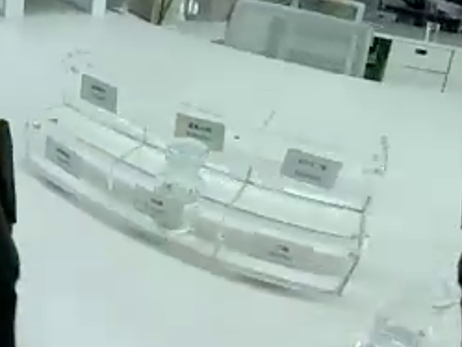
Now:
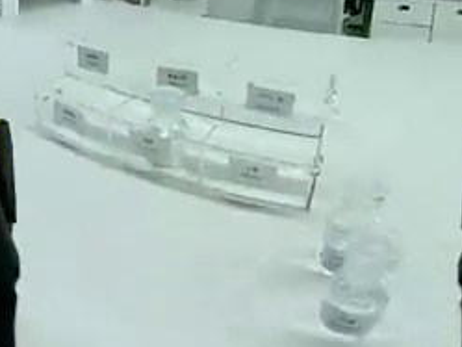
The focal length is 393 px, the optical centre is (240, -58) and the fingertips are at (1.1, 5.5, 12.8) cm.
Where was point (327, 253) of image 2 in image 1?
out of view
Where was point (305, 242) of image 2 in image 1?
[336, 331]
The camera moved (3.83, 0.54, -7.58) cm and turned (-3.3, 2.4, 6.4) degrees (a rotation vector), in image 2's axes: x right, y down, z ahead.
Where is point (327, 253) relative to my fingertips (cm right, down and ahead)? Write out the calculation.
Same point in image 1: out of view, so can't triangulate
Depth ≈ 23.0 cm
Right of the camera ≈ 6.8 cm
Down from the camera ≈ 24.3 cm
Offset = (right, down, depth) - fingertips = (6.8, 24.3, 23.0) - (1.1, 5.5, 12.8) = (5.7, 18.8, 10.2) cm
If I closed now, would that point be between the fingertips? no
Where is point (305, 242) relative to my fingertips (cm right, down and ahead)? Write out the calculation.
Same point in image 1: (336, 331)
Lens distortion: too large to triangulate
Depth ≈ 27.2 cm
Right of the camera ≈ 5.8 cm
Down from the camera ≈ 26.8 cm
Offset = (right, down, depth) - fingertips = (5.8, 26.8, 27.2) - (1.1, 5.5, 12.8) = (4.7, 21.3, 14.4) cm
If I closed now, would that point be between the fingertips? no
